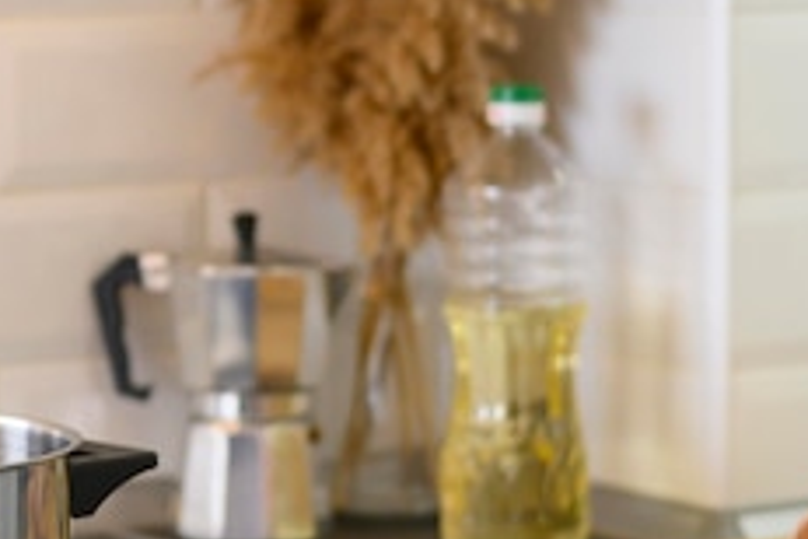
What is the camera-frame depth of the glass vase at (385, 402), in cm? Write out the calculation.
Edges: (390, 253), (383, 519)
Actual span across the view ≈ 17.6 cm
Apparent span = √((390 - 383)² + (519 - 253)²) = 266 px
Focal length ≈ 3110 px
Distance = focal length · actual span / apparent span = 3110 · 17.6 / 266 = 205.8 cm
